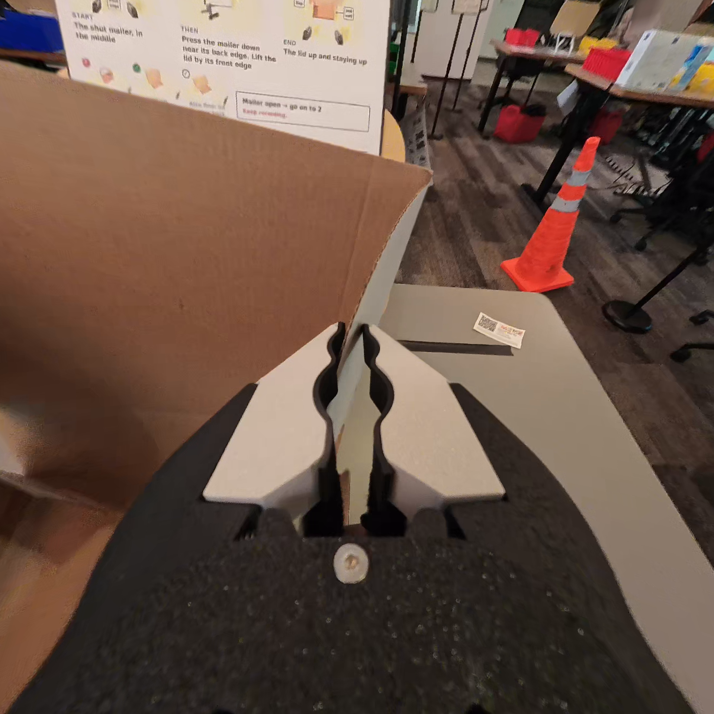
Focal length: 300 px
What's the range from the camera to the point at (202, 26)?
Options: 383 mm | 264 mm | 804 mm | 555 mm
264 mm
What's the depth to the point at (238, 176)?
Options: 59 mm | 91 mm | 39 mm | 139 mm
139 mm
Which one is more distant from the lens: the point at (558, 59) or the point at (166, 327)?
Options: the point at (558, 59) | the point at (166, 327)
the point at (558, 59)
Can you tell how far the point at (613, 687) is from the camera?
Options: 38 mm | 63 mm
38 mm
